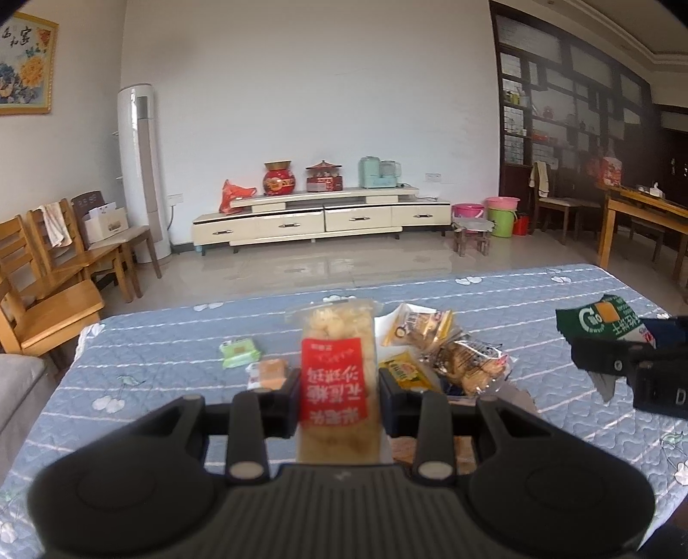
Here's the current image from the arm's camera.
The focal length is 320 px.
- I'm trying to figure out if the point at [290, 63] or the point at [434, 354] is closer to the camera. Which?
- The point at [434, 354].
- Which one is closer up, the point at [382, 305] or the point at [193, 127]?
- The point at [382, 305].
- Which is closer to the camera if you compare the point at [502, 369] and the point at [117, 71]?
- The point at [502, 369].
